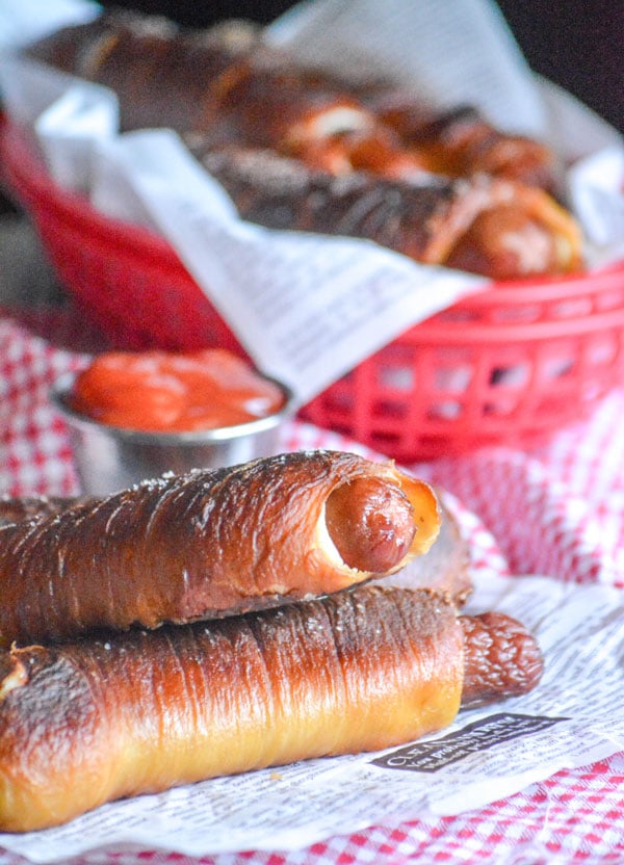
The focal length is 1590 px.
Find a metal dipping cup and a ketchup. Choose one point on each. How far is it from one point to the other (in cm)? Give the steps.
Metal dipping cup: at (159, 449), depth ≈ 41.9 cm
Ketchup: at (173, 392), depth ≈ 42.9 cm
Gap in the image plane ≈ 1.6 cm
Depth gap = 42.9 - 41.9 = 1.0 cm
Distance = sqrt(gap in the image plane^2 + depth gap^2) = sqrt(1.6^2 + 1.0^2) = 1.9 cm
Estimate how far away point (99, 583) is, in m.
0.328
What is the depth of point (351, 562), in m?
0.325
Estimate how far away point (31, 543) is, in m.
0.337
